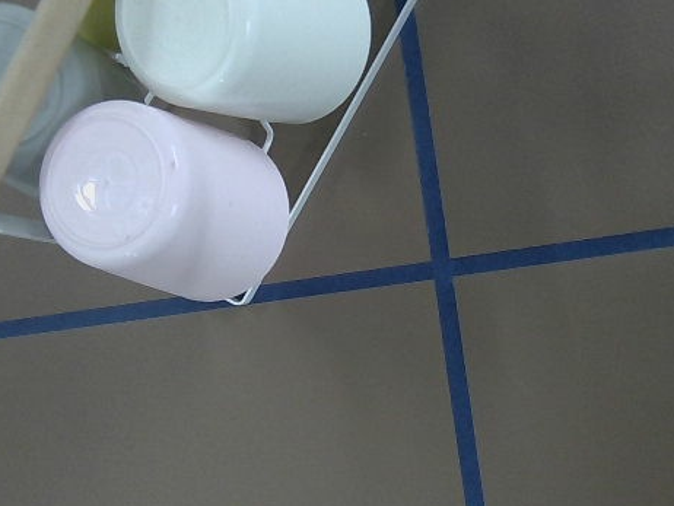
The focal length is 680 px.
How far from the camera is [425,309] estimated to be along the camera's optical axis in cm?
36.9

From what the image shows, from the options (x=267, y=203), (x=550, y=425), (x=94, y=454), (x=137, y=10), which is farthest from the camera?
(x=94, y=454)

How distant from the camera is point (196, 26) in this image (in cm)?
22.7

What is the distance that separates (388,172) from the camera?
14.78 inches

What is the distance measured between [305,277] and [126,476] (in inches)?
6.14

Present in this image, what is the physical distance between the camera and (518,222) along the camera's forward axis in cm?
36.6

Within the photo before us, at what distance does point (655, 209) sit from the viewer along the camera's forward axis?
0.36 m

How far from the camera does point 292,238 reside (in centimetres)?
38.0

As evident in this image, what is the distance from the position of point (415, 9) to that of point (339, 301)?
0.16 metres

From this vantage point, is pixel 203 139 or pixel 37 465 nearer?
pixel 203 139

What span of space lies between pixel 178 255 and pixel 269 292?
147 mm

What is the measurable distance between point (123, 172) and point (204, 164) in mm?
28

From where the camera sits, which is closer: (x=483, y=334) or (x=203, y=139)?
(x=203, y=139)

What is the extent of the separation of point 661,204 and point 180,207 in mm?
258

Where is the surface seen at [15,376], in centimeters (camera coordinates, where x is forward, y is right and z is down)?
(39.3, -19.1, 7.4)

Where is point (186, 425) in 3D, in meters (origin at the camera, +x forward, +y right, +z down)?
(0.380, -0.086, 0.098)

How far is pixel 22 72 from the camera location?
0.22 m

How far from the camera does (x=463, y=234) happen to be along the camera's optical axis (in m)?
0.37

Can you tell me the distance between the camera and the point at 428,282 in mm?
370

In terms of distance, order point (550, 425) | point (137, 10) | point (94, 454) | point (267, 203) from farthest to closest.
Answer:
1. point (94, 454)
2. point (550, 425)
3. point (267, 203)
4. point (137, 10)

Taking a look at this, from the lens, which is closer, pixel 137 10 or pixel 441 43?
pixel 137 10

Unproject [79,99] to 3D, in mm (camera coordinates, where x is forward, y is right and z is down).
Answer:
(243, -92, -55)

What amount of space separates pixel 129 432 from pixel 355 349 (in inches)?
5.53
